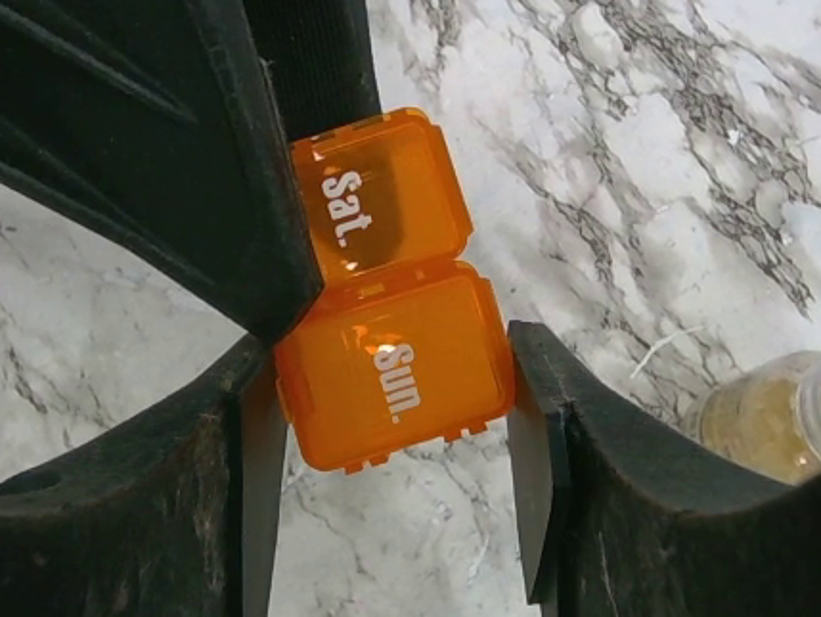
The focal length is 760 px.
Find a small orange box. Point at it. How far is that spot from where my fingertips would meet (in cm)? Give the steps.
Where the fingertips would meet: at (401, 334), depth ≈ 14.9 cm
Small orange box: at (376, 179), depth ≈ 13.3 cm
Ahead = object depth - fingertip depth = 13.3 - 14.9 = -1.6 cm
Right of the fingertips ≈ -0.4 cm
Down from the fingertips ≈ -2.9 cm
Straight-line distance = sqrt(ahead^2 + right^2 + down^2) = sqrt((-1.6)^2 + (-0.4)^2 + (-2.9)^2) = 3.3 cm
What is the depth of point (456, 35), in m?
0.369
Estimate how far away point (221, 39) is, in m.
0.109
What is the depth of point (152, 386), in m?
0.292
